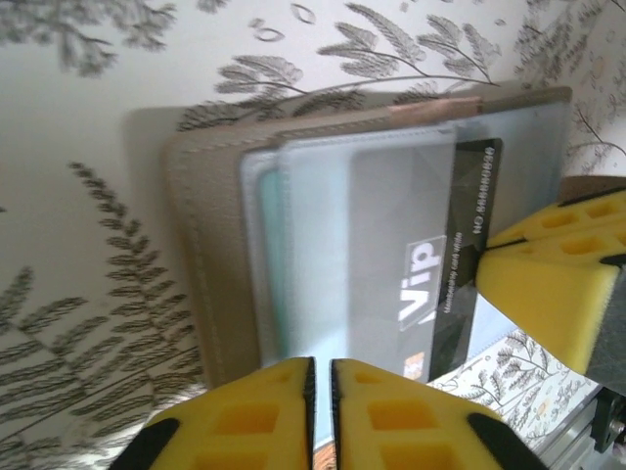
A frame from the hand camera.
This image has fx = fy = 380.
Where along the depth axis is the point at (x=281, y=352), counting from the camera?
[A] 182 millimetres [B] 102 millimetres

B

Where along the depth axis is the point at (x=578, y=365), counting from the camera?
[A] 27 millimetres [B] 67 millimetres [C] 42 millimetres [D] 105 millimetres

D

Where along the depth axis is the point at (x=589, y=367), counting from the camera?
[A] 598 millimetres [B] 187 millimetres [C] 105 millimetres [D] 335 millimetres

C

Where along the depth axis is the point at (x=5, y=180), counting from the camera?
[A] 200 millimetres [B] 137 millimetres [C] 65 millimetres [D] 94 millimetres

C

